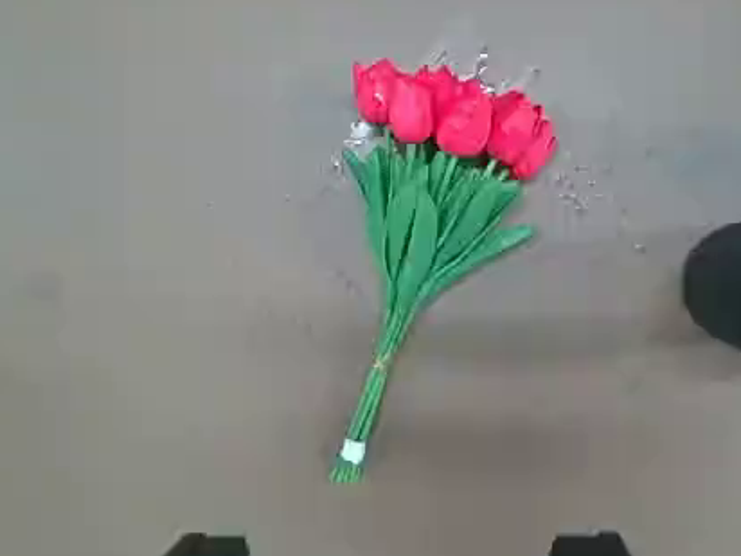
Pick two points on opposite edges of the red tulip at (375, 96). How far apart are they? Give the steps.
Actual size ~ 4.3 cm
Opposite edges: (375, 62), (375, 123)
Size in the image = 123 - 62 = 61 px
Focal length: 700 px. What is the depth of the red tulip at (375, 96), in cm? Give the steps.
Distance = focal length * actual size / size in the image = 700 * 4.3 / 61 = 49.3 cm
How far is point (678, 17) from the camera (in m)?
0.522
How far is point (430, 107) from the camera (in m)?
0.495
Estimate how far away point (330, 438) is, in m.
0.580
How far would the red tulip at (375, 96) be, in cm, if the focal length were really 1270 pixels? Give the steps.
Distance = focal length * actual size / size in the image = 1270 * 4.3 / 61 = 89.5 cm
